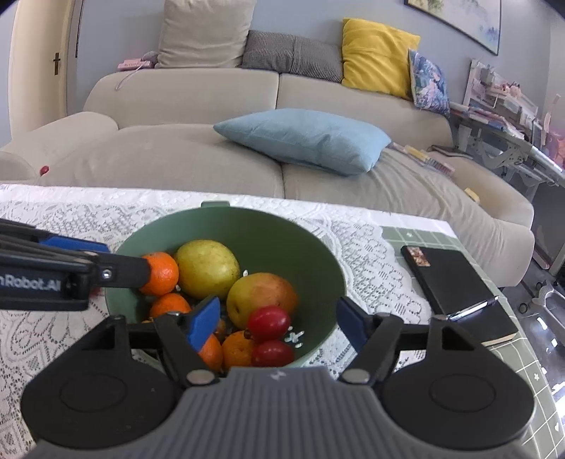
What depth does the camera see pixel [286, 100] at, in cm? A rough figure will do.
Approximately 107 cm.

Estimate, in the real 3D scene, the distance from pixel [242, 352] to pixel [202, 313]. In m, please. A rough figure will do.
Approximately 0.10 m.

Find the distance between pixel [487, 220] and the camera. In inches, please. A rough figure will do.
Approximately 26 in.

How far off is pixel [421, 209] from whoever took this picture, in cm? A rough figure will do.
Approximately 61 cm.

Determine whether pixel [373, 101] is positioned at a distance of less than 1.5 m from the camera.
Yes.

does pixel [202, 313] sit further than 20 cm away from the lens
No.

